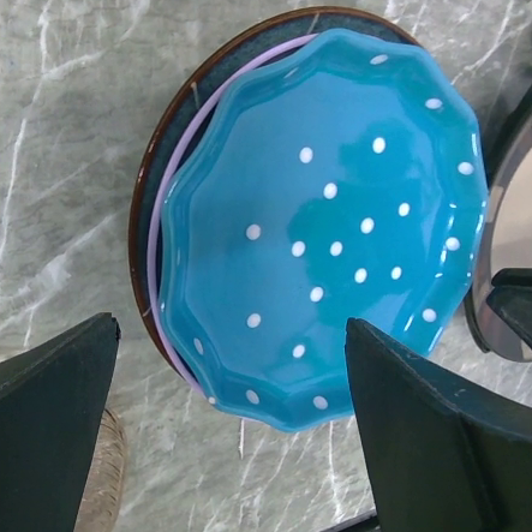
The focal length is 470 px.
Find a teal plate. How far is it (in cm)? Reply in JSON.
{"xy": [324, 204], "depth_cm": 23.4}
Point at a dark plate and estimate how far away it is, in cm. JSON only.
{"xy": [287, 27], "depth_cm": 19.9}
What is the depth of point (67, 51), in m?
0.22
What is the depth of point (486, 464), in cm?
6.0
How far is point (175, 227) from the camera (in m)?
0.19
